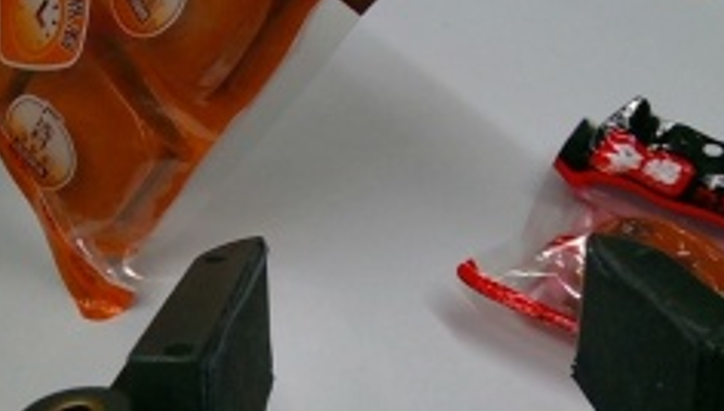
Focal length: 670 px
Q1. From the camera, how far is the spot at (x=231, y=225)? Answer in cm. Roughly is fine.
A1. 30 cm

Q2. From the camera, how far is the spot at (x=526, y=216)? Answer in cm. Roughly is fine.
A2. 30 cm

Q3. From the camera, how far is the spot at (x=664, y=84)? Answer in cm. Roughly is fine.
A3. 38 cm

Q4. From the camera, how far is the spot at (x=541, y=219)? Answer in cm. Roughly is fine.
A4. 30 cm

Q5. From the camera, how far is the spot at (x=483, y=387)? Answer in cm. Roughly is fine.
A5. 23 cm

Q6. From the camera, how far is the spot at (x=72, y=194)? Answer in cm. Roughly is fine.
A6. 25 cm

